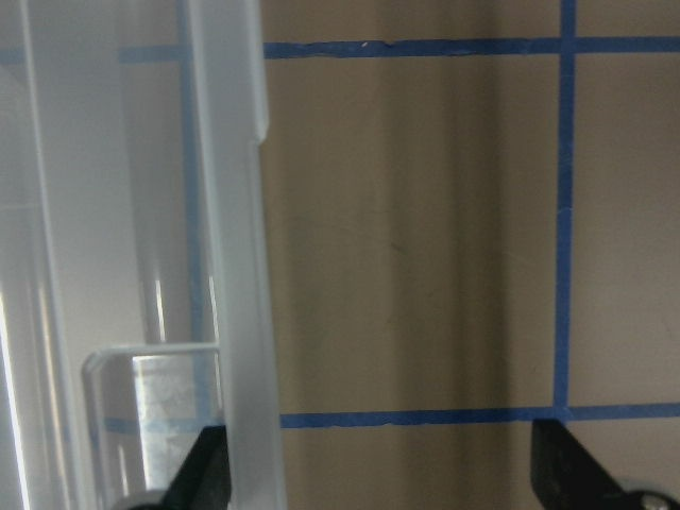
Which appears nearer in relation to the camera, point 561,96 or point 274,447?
point 274,447

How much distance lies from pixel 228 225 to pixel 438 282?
19.1 cm

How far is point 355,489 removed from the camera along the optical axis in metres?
0.334

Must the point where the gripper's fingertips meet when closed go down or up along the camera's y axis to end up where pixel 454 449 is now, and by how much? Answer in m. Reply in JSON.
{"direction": "down", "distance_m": 0.073}

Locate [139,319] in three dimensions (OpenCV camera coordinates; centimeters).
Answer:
(-13.1, 4.1, 31.9)

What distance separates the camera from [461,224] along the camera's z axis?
31.7cm

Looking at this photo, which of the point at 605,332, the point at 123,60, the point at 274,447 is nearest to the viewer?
the point at 274,447

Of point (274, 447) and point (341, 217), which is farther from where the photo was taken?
point (341, 217)

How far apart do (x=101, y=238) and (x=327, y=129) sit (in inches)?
6.27

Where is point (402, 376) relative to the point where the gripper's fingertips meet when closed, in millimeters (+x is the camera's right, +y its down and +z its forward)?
(28, 23, 166)

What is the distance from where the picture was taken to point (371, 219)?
0.316 m

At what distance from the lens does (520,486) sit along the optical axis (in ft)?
1.100

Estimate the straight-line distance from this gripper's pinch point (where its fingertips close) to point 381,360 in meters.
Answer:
0.166

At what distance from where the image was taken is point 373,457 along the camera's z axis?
1.089ft

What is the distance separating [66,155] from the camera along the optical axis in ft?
1.010

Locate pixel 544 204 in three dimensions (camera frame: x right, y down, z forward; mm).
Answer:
(129, -32, 316)

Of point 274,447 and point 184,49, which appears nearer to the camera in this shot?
point 274,447

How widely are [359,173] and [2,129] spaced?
0.224 m

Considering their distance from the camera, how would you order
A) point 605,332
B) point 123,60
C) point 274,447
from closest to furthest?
point 274,447 < point 123,60 < point 605,332

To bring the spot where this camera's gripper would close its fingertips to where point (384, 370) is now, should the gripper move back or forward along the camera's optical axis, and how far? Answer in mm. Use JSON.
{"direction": "forward", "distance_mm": 166}

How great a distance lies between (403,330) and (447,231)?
0.233ft

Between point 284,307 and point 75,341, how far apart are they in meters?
0.137

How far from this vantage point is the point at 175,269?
1.038 ft

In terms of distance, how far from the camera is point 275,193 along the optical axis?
1.027 ft

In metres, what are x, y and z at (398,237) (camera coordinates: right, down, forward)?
(0.036, -0.011, 0.317)

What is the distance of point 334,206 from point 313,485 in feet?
0.615

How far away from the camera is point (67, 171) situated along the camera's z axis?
0.309m
